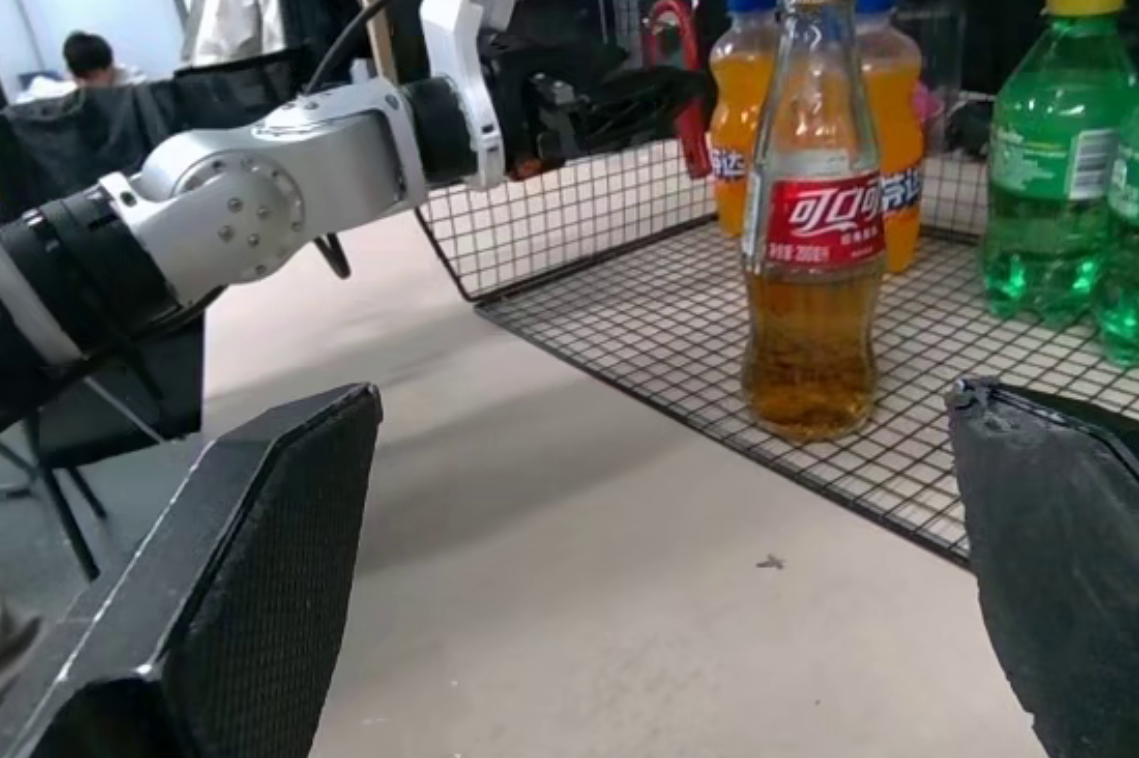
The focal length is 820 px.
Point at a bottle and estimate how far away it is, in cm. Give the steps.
Pixel: (812, 230)
Edges: (748, 200), (879, 200)
Size in the image = 879 − 748 = 131 px
Physical size ≈ 4.7 cm
Distance = focal length × physical size / size in the image = 820 × 4.7 / 131 = 29.4 cm
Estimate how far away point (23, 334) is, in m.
0.280
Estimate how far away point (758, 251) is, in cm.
30.7
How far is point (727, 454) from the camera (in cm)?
34.1
